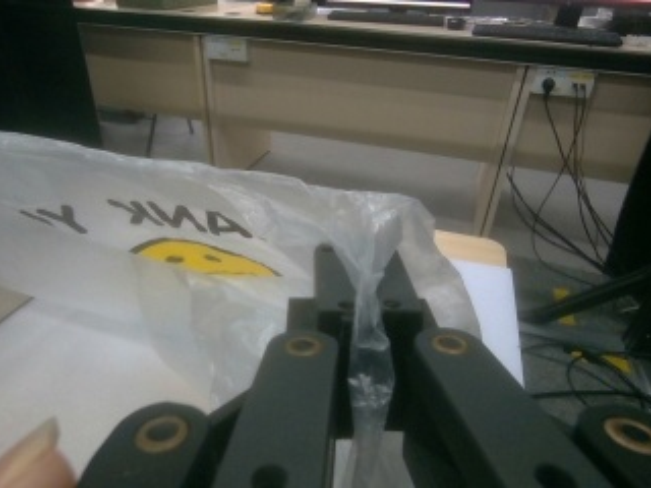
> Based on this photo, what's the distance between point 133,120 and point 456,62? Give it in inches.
About 85.3 in, straight-line.
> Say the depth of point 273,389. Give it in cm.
Roughly 6.2 cm.
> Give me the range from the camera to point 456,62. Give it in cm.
153.2 cm from the camera.
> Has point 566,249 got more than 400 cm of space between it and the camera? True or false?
False.
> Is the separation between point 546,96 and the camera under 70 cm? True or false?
False.
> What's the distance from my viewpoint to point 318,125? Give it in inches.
The depth is 69.8 in.
